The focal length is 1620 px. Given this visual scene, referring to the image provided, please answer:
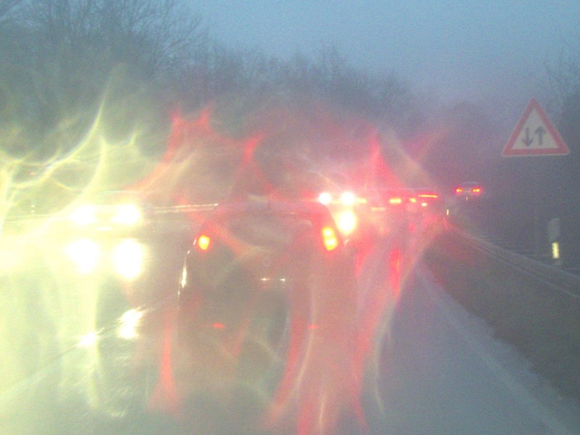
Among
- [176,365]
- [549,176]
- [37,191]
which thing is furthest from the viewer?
[37,191]

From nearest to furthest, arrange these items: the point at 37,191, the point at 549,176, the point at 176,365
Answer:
the point at 176,365
the point at 549,176
the point at 37,191

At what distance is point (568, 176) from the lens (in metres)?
20.0

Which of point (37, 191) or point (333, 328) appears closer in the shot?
point (333, 328)

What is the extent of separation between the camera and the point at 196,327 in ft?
45.1

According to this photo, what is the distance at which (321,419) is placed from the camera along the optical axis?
13625 millimetres

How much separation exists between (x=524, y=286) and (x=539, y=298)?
0.24 m

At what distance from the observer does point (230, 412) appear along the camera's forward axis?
13.8m

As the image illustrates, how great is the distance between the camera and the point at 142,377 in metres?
13.5

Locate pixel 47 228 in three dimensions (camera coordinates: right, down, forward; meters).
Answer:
(-7.83, 0.37, 52.28)

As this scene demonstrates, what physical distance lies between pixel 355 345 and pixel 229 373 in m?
1.09

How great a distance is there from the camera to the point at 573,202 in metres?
18.0

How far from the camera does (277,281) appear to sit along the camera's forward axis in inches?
543

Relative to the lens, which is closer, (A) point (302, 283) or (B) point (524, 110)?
(A) point (302, 283)

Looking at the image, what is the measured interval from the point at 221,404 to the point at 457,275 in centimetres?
719

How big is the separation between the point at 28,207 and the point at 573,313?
1417 inches

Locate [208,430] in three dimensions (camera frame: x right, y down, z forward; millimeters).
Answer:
(-687, 1783, 13684)

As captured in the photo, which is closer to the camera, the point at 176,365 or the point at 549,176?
the point at 176,365

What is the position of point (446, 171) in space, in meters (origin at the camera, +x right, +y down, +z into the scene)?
(1.94, -0.57, 20.15)

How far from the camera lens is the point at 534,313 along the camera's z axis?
20.1 m

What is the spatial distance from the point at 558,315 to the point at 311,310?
510 cm

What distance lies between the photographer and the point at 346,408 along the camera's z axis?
13.7m

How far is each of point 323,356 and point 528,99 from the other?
7383 millimetres
